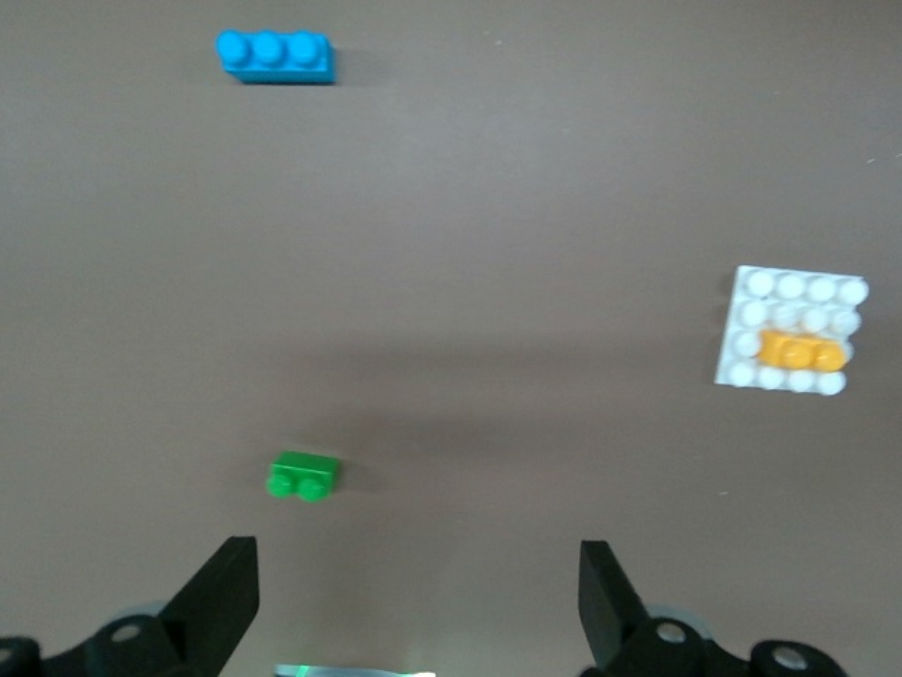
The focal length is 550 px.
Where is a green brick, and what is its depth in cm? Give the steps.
Location: (305, 476)
Edge pixels: (269, 471), (336, 481)
Span in pixels = sqrt((336 - 269)**2 + (481 - 471)**2) = 68 px
True span ~ 7.0 cm
Depth = focal length * true span / span in pixels = 550 * 7.0 / 68 = 56.6 cm
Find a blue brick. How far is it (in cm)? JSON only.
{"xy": [278, 55], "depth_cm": 48.1}
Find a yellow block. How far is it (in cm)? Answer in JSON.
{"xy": [805, 350], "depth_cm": 53.6}
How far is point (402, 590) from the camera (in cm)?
64.6
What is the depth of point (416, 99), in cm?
52.9
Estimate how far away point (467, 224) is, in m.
0.554
